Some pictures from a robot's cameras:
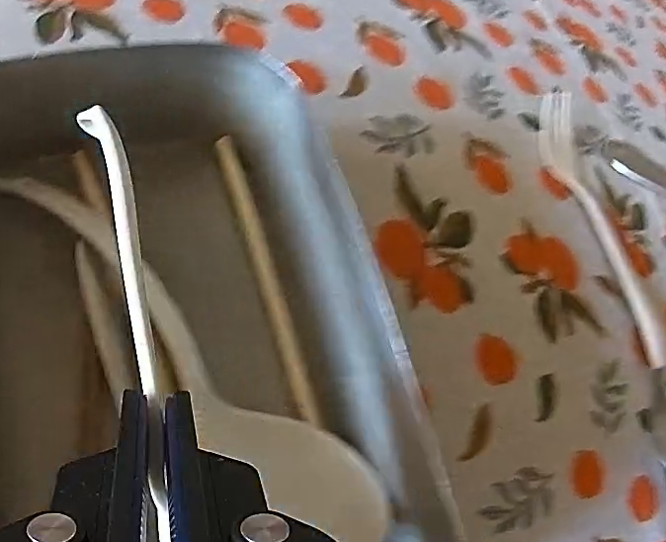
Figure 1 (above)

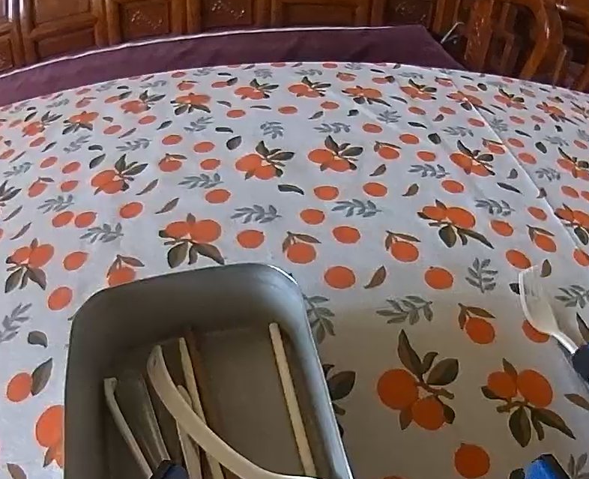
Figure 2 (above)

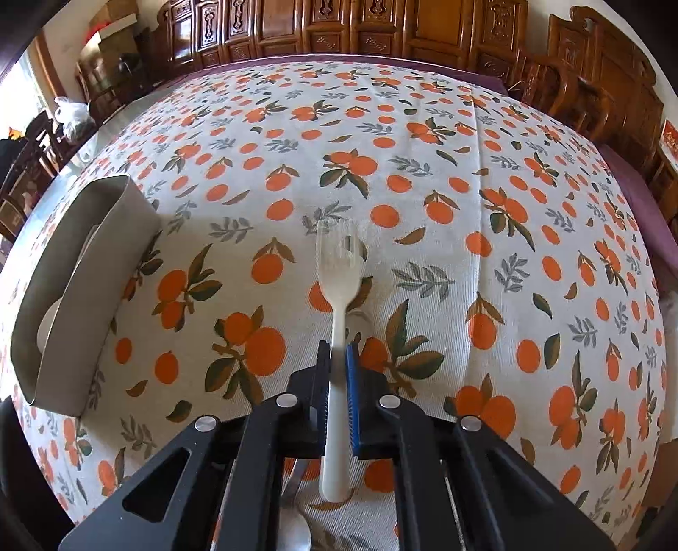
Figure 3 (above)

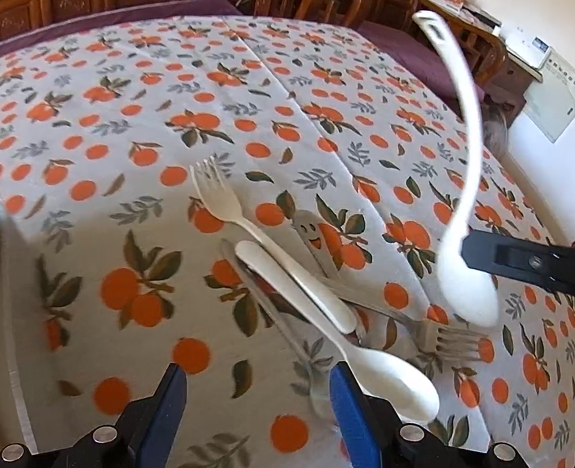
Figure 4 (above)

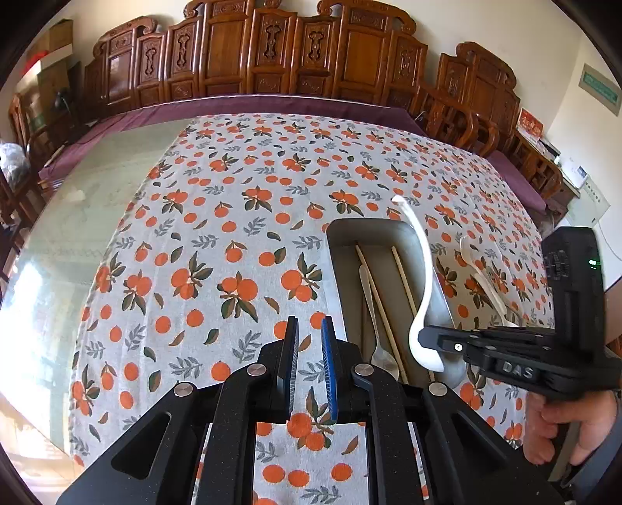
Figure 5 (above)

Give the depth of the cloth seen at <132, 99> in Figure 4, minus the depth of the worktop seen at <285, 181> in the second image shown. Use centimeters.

-10.8

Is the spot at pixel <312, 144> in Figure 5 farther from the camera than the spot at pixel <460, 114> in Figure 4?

no

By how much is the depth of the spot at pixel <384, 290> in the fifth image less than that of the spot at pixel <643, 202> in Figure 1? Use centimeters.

4.6

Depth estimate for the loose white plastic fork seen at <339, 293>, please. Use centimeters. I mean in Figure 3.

14.6

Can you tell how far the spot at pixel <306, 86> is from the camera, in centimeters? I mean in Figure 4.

37.8

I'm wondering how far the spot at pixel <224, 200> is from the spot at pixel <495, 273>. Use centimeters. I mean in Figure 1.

12.3

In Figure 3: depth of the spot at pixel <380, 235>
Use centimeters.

17.1

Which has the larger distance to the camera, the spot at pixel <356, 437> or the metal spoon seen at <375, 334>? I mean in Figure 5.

metal spoon seen at <375, 334>

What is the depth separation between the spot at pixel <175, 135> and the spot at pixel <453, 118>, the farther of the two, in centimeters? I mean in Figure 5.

26.2

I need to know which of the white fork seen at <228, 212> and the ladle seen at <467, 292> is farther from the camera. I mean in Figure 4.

white fork

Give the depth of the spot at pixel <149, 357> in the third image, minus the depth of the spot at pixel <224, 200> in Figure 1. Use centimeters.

-8.9

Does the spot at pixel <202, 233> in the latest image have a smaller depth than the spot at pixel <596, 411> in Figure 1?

no

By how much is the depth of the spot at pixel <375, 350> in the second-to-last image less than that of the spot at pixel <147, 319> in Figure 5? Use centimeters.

4.7

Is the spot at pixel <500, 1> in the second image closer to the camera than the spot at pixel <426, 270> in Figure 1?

no

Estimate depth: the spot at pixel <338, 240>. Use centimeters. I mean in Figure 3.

16.9

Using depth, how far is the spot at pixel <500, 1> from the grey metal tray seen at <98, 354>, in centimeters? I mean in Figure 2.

98.9

